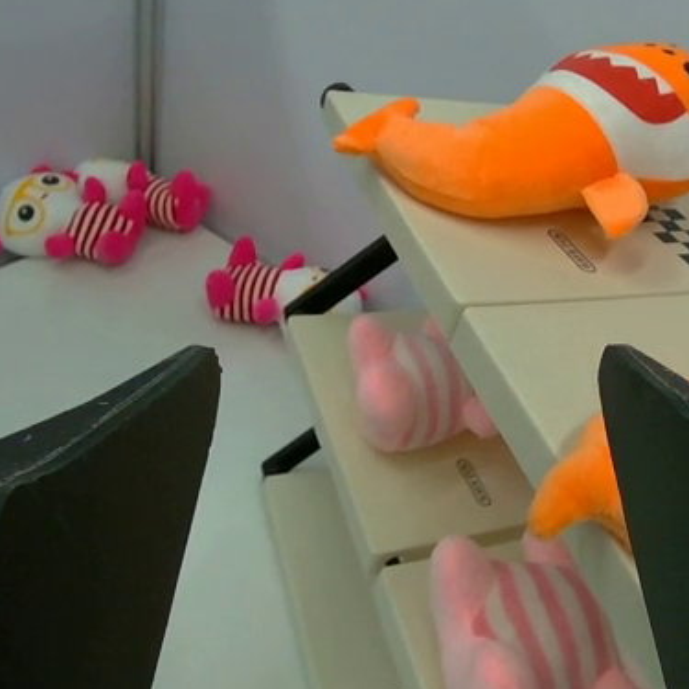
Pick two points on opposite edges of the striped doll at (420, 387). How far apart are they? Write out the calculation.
Actual size: about 8.2 cm
Edges: (411, 332), (431, 444)
Size in pixels = sqrt((431 - 411)^2 + (444 - 332)^2) = 114 px
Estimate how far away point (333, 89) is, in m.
0.501
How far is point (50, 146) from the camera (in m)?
0.984
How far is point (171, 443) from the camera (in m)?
0.120
